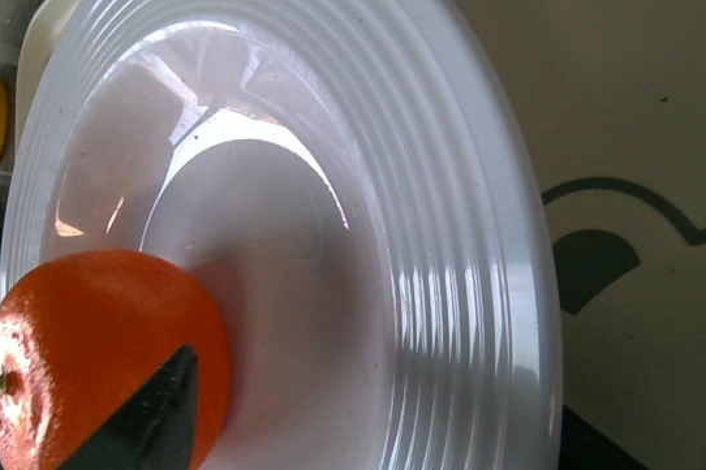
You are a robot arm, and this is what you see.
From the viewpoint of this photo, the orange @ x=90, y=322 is 5.0 in away.
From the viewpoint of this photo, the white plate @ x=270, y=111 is 5.6 in away.
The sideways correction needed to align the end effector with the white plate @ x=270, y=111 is 0.5 in left.
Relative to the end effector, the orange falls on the left.
